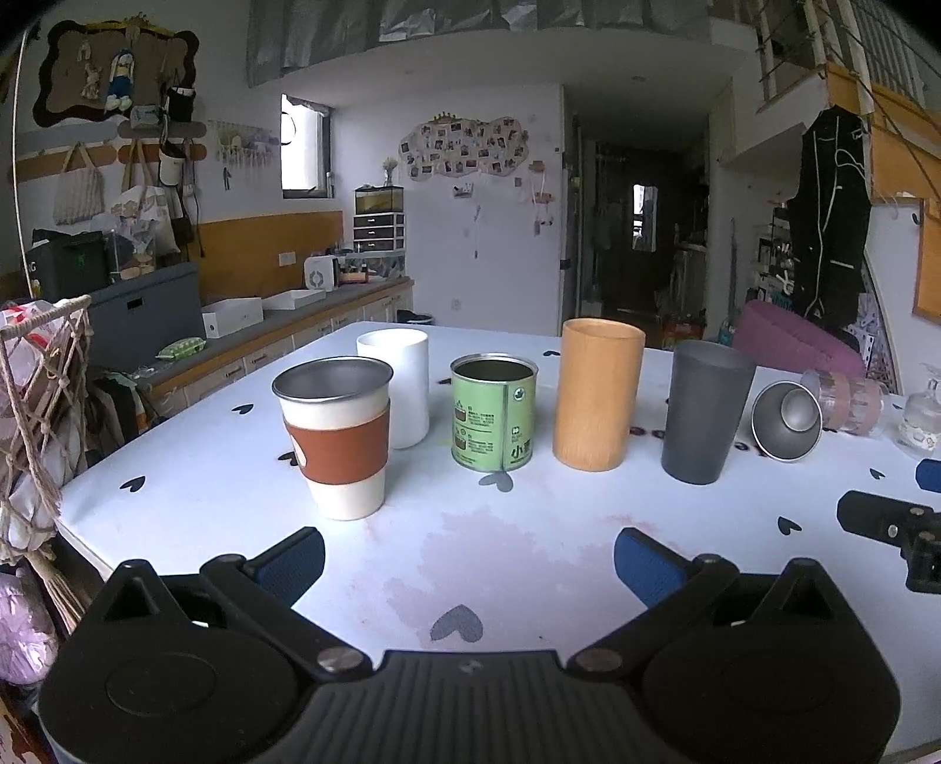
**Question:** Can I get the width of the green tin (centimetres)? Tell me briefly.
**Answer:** Close to 6.6 centimetres.

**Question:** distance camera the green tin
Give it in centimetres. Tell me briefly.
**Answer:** The camera is 34.0 centimetres from the green tin.

